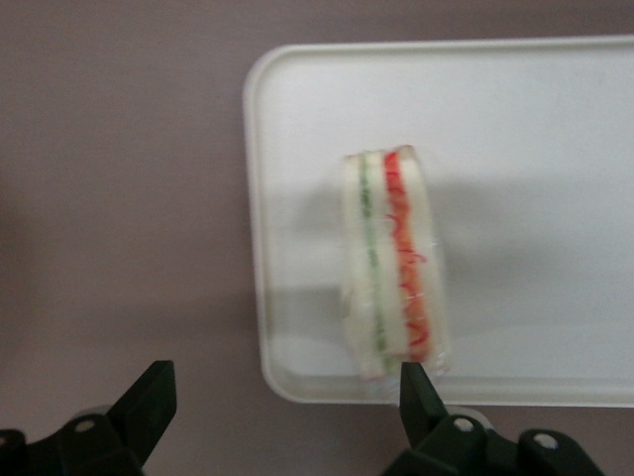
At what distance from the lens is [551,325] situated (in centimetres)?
29.3

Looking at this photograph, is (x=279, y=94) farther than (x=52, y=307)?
No

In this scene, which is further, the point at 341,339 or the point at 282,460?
the point at 282,460

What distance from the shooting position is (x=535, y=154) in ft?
0.851

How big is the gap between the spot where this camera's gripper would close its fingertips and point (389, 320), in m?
0.061

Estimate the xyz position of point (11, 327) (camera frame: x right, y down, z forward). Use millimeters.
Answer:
(-261, 71, 323)

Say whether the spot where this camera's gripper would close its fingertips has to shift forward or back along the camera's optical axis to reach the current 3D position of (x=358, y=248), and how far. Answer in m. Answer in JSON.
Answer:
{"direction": "forward", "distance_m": 0.039}

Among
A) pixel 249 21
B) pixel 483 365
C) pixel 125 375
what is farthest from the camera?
pixel 125 375

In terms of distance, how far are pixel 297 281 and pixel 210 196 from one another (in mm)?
90

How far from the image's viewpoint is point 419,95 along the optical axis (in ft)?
0.831

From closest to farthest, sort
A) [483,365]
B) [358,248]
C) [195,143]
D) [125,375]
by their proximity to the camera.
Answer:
[358,248], [195,143], [483,365], [125,375]

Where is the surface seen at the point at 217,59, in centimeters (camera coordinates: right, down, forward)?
(-6.9, -12.3, 25.7)

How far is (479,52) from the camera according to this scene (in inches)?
9.63

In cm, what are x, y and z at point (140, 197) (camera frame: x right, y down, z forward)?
(-13.4, -3.4, 28.6)

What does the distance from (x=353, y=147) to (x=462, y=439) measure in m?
0.204

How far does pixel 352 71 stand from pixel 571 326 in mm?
249

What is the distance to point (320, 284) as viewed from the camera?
11.54 inches

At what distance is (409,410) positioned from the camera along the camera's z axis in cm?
13.2

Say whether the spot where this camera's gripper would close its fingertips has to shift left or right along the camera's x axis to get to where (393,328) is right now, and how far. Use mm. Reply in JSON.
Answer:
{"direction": "right", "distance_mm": 51}

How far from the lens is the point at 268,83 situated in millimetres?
255

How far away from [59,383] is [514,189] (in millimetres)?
405

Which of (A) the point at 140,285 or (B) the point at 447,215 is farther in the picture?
(A) the point at 140,285

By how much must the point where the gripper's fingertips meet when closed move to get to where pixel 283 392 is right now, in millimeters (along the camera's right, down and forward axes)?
(-17, 70, 152)

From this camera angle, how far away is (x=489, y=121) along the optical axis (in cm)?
25.5

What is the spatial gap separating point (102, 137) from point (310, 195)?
156 mm

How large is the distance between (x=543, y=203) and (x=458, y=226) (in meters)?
0.060

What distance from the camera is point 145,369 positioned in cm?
32.8
